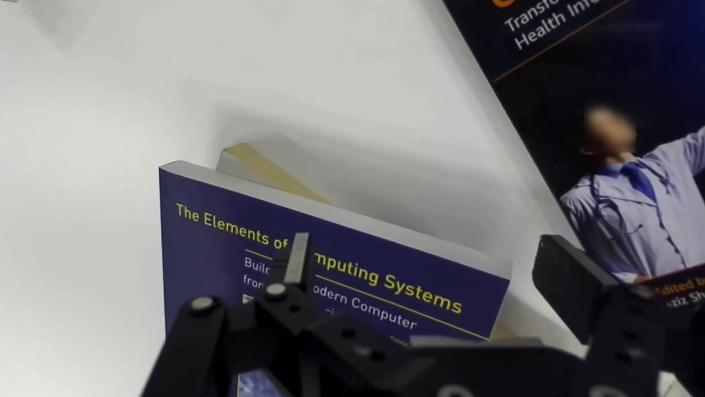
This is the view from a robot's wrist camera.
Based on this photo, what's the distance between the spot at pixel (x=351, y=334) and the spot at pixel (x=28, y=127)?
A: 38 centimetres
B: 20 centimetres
A
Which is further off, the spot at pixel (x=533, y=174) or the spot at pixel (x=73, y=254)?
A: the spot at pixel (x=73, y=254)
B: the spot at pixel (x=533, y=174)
A
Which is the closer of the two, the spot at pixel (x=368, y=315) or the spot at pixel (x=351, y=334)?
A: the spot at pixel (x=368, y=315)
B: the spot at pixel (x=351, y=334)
B
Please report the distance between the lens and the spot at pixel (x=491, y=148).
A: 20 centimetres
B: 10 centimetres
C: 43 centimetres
A
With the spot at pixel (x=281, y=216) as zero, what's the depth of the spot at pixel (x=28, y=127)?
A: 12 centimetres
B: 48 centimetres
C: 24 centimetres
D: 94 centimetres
A
